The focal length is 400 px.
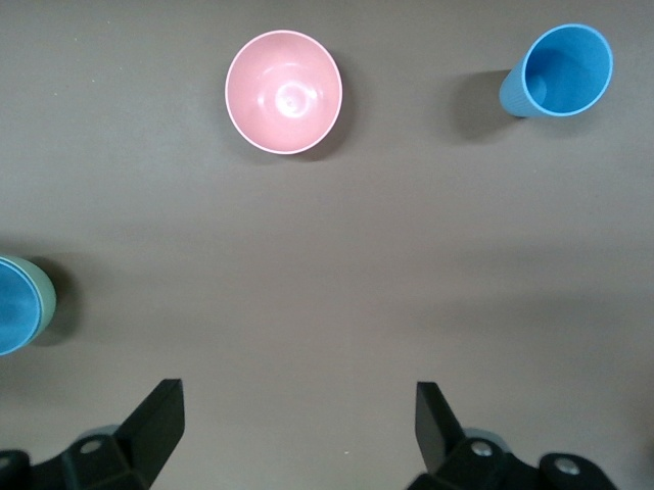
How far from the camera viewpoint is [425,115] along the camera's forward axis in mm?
493

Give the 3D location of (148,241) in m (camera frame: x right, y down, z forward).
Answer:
(-0.254, -0.007, 0.553)

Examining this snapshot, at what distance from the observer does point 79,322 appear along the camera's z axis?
58.7cm

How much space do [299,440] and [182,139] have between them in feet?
1.528

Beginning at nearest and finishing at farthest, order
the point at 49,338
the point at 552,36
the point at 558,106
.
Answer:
the point at 552,36 < the point at 558,106 < the point at 49,338

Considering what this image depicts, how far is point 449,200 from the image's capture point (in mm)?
509

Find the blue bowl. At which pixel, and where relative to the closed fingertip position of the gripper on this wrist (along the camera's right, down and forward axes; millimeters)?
[12,306], offset (-448, 27, 403)

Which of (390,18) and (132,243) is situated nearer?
(390,18)

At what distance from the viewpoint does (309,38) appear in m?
0.437

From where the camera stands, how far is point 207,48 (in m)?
0.500

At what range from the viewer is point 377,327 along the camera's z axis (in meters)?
0.548

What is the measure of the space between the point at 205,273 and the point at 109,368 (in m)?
0.223

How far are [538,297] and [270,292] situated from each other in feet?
1.183

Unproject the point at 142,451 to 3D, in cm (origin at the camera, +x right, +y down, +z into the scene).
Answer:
(-5.6, 6.1, 11.7)

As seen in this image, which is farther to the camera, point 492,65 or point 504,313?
point 504,313

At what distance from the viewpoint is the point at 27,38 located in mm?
517

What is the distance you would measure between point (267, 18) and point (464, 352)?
1.665ft

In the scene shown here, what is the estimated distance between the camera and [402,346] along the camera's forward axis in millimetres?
551
